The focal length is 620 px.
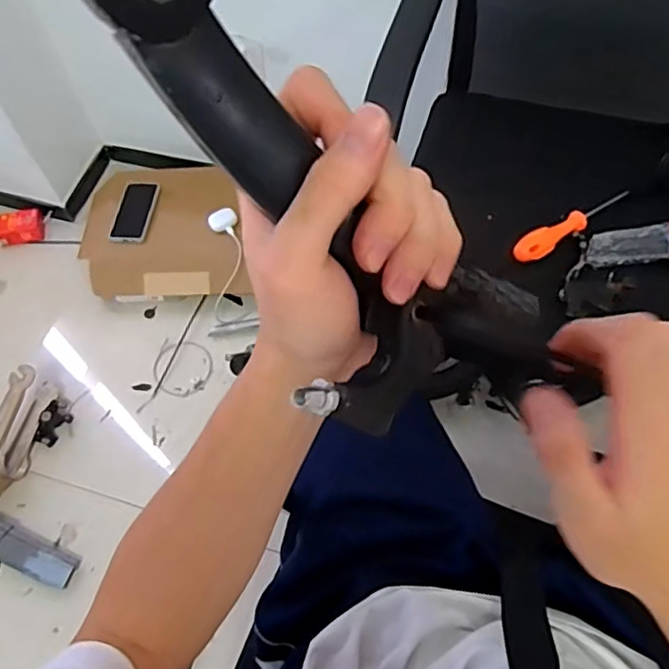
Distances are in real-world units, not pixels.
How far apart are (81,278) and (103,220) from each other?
135 millimetres

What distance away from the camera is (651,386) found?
264 mm

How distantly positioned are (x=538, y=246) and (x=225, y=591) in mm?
588

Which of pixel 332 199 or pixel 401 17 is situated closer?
pixel 332 199

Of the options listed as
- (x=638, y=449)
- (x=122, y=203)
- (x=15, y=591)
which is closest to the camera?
(x=638, y=449)

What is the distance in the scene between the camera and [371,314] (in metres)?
0.27

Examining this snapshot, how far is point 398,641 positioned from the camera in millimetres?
435

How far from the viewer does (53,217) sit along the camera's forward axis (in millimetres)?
1425

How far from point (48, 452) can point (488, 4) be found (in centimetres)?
105.4

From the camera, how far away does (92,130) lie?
4.828 ft

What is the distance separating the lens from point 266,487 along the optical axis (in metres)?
0.31

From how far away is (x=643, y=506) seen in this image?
0.26m

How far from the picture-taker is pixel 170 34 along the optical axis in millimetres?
197

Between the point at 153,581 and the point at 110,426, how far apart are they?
951 mm

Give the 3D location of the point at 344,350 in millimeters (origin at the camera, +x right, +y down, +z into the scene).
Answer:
(4, 7, 262)

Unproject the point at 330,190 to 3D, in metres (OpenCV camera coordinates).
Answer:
(-0.002, -0.049, 0.213)

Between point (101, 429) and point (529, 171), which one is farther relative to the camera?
point (101, 429)

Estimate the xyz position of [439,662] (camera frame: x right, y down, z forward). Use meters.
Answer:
(0.072, 0.226, 0.419)

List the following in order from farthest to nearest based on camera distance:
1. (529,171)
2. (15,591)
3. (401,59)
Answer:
1. (15,591)
2. (529,171)
3. (401,59)

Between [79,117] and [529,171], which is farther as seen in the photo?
[79,117]

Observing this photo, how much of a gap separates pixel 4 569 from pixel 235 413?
1.00m

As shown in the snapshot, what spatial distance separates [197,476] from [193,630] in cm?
10.1

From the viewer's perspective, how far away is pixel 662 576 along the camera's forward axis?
271 mm
